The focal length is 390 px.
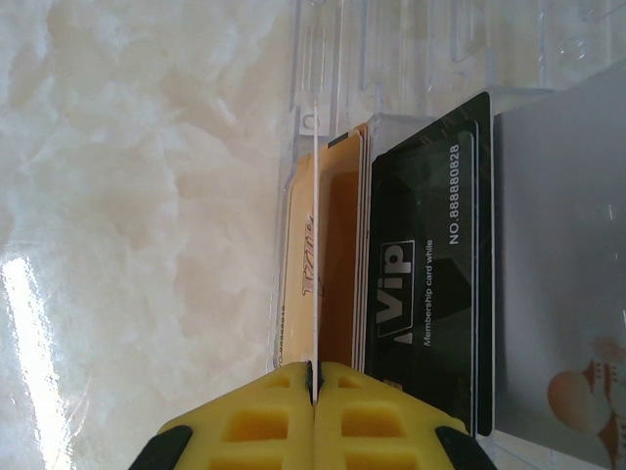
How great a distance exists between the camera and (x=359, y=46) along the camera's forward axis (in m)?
0.180

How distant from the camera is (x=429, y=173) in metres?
0.111

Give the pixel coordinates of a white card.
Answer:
(316, 244)

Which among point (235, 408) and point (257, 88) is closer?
point (235, 408)

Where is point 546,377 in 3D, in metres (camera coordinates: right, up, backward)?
(0.055, -0.033, -0.090)

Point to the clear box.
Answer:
(412,49)

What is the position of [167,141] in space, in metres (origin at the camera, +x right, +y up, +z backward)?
(-0.063, 0.043, -0.167)

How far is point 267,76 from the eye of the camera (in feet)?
0.572

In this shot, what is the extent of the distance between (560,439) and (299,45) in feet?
0.572

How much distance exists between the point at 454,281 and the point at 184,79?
0.144 metres

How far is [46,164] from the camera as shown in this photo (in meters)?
0.162

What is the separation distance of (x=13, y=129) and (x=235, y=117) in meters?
0.094

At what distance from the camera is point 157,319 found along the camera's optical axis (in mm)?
157

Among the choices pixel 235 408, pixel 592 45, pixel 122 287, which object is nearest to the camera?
pixel 235 408

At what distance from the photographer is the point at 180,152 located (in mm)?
167

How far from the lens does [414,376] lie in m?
0.107

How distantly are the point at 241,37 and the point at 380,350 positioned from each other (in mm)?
149

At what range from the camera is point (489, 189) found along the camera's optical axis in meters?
0.098

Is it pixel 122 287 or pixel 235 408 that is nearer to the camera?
pixel 235 408
